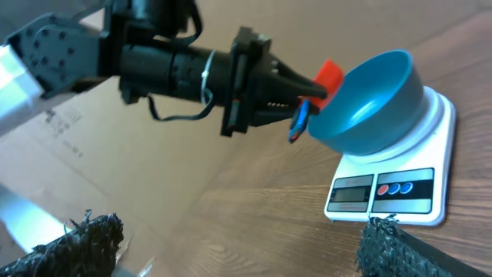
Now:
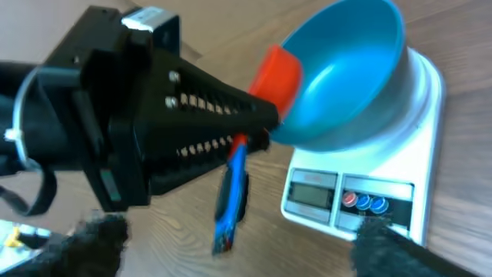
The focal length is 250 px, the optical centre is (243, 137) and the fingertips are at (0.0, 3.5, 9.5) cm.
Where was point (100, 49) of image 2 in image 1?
[253, 40]
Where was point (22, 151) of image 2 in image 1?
[204, 83]
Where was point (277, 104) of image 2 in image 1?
[326, 87]
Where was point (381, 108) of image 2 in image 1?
[401, 111]
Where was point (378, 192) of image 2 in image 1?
[406, 179]
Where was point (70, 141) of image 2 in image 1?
[230, 80]
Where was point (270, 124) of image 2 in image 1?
[322, 95]
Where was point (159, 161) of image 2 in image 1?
[264, 102]
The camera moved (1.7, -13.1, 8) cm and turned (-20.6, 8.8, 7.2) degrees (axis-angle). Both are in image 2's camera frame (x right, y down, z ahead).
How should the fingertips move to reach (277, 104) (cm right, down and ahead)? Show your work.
In image 1: (326, 87)
Lens distortion: small
With the camera's turn undone = (326, 87) rotated by (20.6, -8.8, -7.2) degrees = (281, -24)
Disparity in y = -24 - 104 = -128 px
Pixels from centre = -24 - 137 = -161 px
Depth = (focal length * move down - pixels from centre * move ahead) / disparity = (250 * (-13.1) - (-161) * 8) / (-128) = (-3275 - (-1288)) / (-128) = -1987 / (-128) = 15.5 cm
Right of the camera = (x - centre x) * depth / focal length = (277 - 243) * 15.5 / 250 = 2.1 cm
Down from the camera = (y - centre y) * depth / focal length = (104 - 137) * 15.5 / 250 = -2.0 cm
From the fingertips = (right, down, depth) - fingertips = (2.1, -2.0, 15.5) - (0.0, 3.5, 9.5) = (2.1, -5.5, 6.0) cm
Between the fingers? no
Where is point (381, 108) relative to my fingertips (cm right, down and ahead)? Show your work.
In image 1: (401, 111)
Lens distortion: small
With the camera's turn undone = (401, 111) rotated by (20.6, -8.8, -7.2) degrees = (356, 0)
Disparity in y = 0 - 108 = -108 px
Pixels from centre = 0 - 137 = -137 px
Depth = (focal length * move down - pixels from centre * move ahead) / disparity = (250 * (-13.1) - (-137) * 8) / (-108) = (-3275 - (-1096)) / (-108) = -2179 / (-108) = 20.2 cm
Right of the camera = (x - centre x) * depth / focal length = (381 - 243) * 20.2 / 250 = 11.2 cm
Down from the camera = (y - centre y) * depth / focal length = (108 - 137) * 20.2 / 250 = -2.3 cm
From the fingertips = (right, down, depth) - fingertips = (11.2, -2.3, 20.2) - (0.0, 3.5, 9.5) = (11.2, -5.8, 10.7) cm
Between the fingers? no
